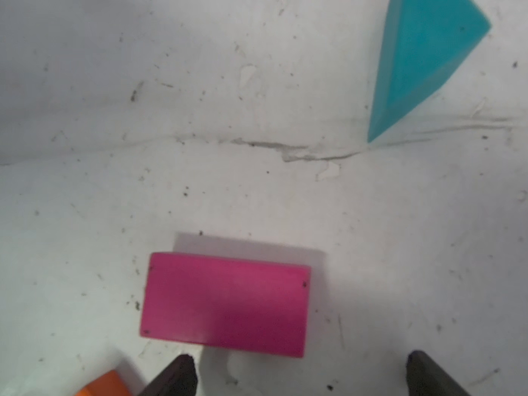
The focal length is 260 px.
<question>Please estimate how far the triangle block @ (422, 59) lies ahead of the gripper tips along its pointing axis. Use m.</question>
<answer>About 0.029 m.</answer>
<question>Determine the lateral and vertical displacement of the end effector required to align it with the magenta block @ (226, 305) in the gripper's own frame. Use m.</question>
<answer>It's 0.025 m to the left and 0.020 m up.</answer>
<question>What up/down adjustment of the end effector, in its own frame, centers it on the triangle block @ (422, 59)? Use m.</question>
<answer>It's 0.093 m up in the gripper's frame.</answer>
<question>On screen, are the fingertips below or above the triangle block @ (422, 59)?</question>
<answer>In the image, the fingertips are below the triangle block @ (422, 59).</answer>
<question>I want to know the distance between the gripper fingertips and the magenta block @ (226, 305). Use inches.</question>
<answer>The magenta block @ (226, 305) is 1.3 in away.</answer>
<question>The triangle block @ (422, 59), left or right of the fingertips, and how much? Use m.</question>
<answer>Probably 0.040 m to the right.</answer>
